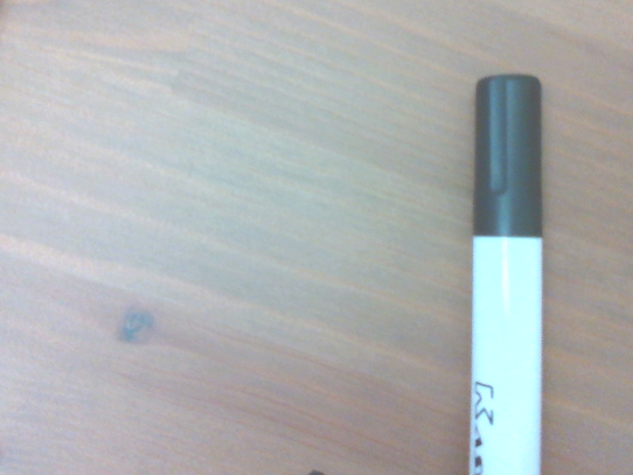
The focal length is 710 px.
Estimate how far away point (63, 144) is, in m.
0.163
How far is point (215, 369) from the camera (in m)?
0.163
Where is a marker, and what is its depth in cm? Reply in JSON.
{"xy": [507, 217], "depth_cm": 15.1}
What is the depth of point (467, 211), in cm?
16.7
